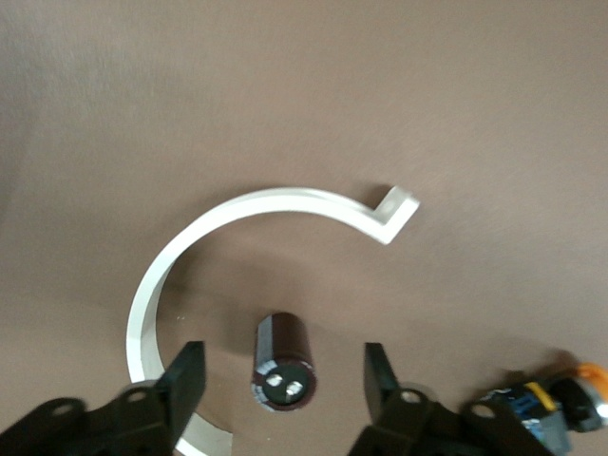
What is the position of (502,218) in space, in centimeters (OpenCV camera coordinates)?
(11.0, -0.8, 20.7)

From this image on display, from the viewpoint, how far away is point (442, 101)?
0.19 m

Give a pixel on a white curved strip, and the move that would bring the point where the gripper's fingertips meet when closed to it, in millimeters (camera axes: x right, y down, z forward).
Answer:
(275, 201), offset (-4, -76, 7)

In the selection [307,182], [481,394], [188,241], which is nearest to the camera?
[188,241]

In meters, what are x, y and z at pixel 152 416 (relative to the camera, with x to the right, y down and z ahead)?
(-0.043, 0.051, 0.100)

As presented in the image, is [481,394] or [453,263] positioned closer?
[453,263]

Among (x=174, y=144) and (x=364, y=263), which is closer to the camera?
(x=174, y=144)

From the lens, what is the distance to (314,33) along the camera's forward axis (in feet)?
0.58

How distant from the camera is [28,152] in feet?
0.58

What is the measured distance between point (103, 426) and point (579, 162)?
251mm

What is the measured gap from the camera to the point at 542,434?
20.9 cm

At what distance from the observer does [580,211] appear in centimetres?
21.0

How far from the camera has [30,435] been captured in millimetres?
93

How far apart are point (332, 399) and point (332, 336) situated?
1.65 inches

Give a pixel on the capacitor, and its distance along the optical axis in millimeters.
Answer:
(282,343), 175 millimeters

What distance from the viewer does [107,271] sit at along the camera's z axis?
19.2cm

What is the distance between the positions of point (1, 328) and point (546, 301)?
308 millimetres

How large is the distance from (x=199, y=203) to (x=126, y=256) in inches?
1.88

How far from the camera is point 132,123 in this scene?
0.582 feet
